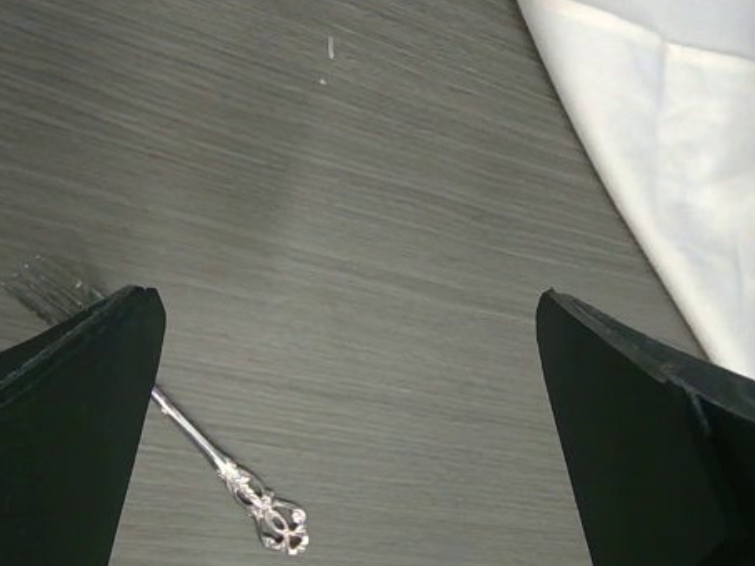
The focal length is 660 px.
The silver fork is on the left or the right of the end effector? Answer in a sentence.
Answer:
Pretty sure it's left.
How far must you still advance to be level with the silver fork? Answer in inches. Tell me briefly.
Answer:
3.3 inches ahead.
